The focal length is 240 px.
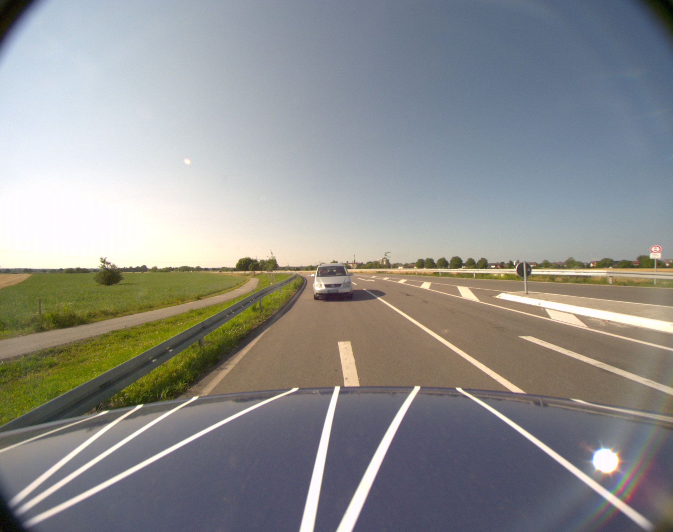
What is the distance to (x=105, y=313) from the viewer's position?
13361 mm

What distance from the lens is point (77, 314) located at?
12.5m

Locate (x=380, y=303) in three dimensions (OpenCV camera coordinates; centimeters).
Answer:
(177, 145, 976)

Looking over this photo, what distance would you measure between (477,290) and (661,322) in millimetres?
7494

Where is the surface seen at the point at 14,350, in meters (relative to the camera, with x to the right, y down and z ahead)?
(-9.95, 2.50, 7.28)

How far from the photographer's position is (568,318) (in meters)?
6.51

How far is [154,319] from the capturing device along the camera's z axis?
12.4 meters

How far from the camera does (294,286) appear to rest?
15864 millimetres

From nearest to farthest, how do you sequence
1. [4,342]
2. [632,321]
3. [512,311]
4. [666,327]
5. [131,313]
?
1. [666,327]
2. [632,321]
3. [512,311]
4. [4,342]
5. [131,313]

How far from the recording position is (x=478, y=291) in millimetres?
12479

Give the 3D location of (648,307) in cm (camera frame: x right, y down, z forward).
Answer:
(965, 120, 733)

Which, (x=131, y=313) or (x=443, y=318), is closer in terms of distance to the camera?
(x=443, y=318)

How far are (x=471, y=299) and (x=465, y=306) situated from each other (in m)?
1.95

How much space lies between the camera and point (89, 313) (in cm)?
1230

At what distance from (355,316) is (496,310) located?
15.1ft

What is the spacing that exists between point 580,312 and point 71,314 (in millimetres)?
19892

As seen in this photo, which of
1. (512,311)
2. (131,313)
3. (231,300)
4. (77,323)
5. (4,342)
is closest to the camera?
(512,311)

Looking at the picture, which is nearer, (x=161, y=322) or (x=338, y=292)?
(x=338, y=292)

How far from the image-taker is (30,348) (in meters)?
7.39

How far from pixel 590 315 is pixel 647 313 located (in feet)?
4.28

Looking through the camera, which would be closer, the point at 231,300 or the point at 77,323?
the point at 77,323

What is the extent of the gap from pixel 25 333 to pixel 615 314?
2010 centimetres

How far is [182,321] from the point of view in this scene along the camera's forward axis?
11863mm
